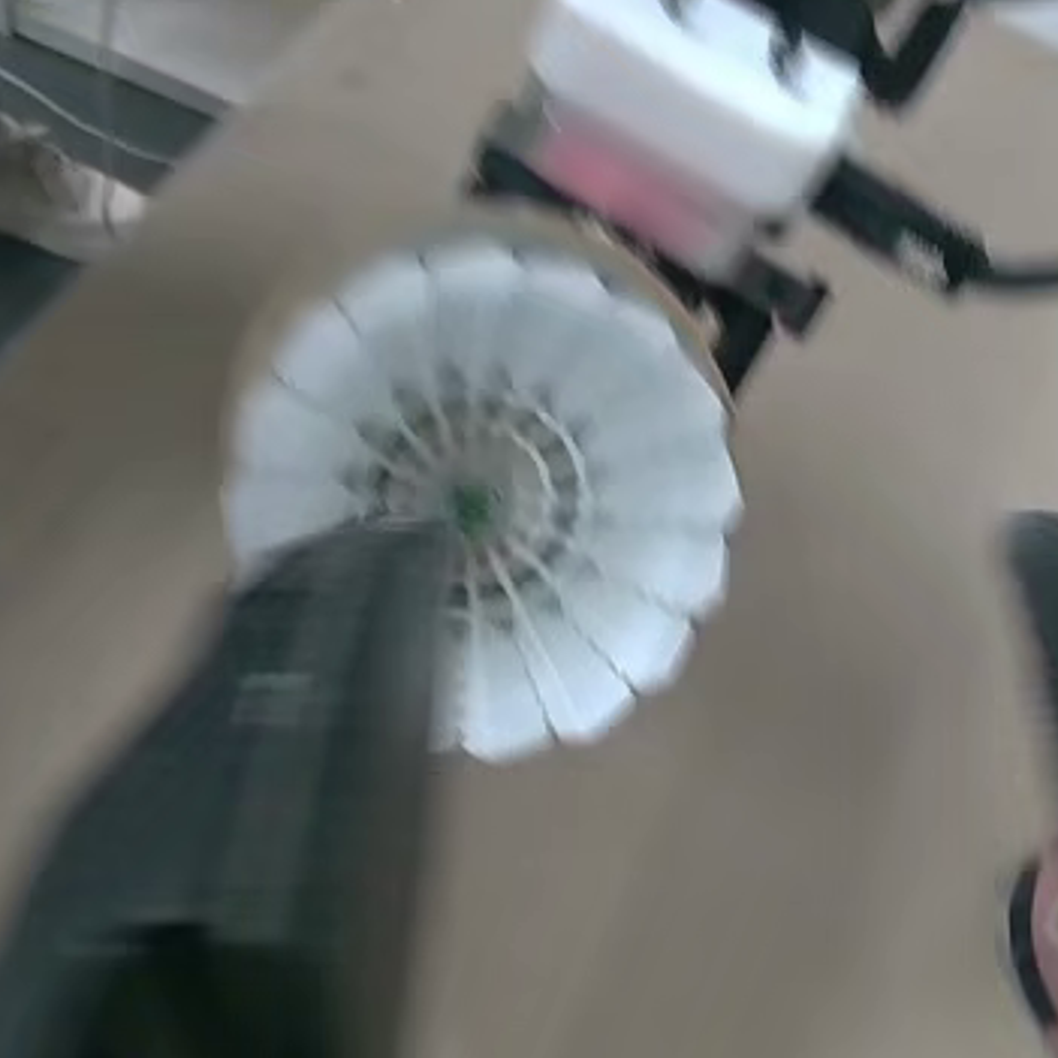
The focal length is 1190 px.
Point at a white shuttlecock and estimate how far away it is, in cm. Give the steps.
Pixel: (483, 384)
Edges: (313, 311), (689, 642)
Apparent size = √((689 - 313)² + (642 - 311)²) = 501 px
Physical size ≈ 6.6 cm
Depth = focal length · physical size / apparent size = 1190 · 6.6 / 501 = 15.7 cm
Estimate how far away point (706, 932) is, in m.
0.249
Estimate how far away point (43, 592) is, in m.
0.247
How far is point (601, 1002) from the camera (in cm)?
23.4
